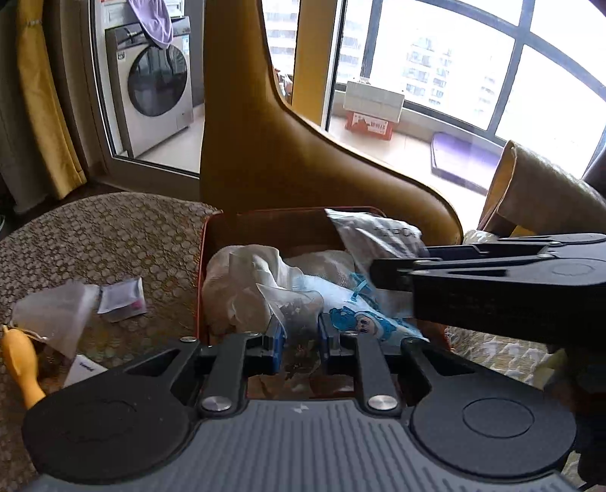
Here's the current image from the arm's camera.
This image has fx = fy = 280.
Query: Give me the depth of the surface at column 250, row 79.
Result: I'd say 47.4 cm.
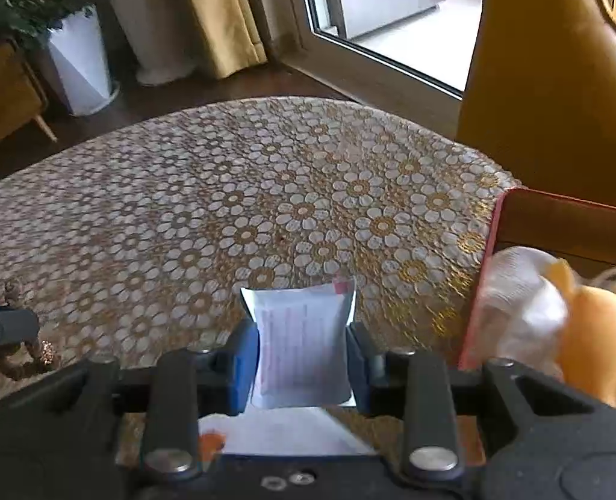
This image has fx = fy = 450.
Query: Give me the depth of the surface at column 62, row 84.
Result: I'd say 138.1 cm.
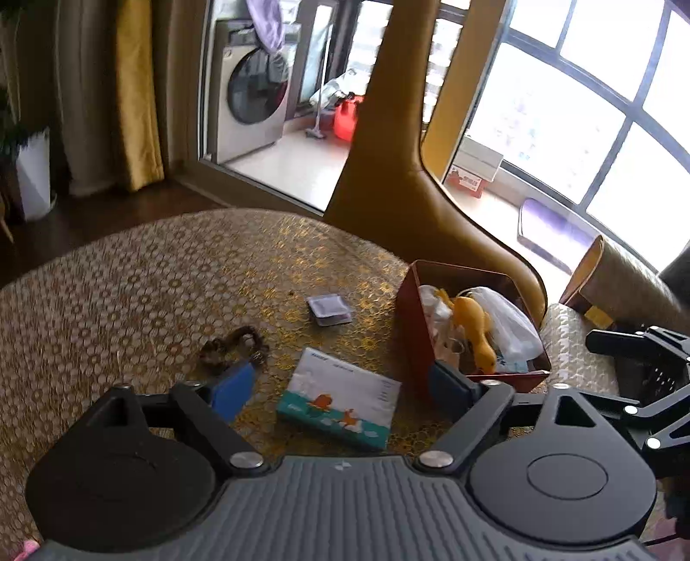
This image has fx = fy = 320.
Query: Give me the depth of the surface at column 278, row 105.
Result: I'd say 171.8 cm.
